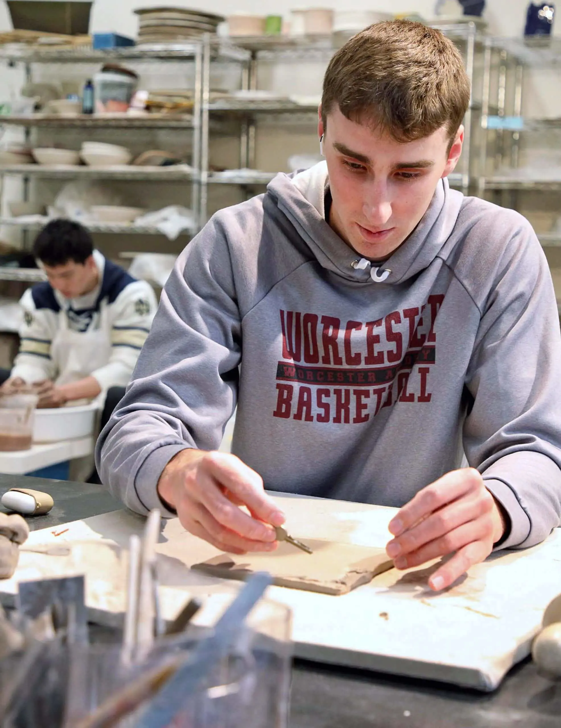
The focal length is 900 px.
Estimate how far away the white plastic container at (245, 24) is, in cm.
413.7
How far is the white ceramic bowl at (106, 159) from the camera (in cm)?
435.2
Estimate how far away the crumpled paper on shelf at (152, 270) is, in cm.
425.8
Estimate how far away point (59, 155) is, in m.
4.434
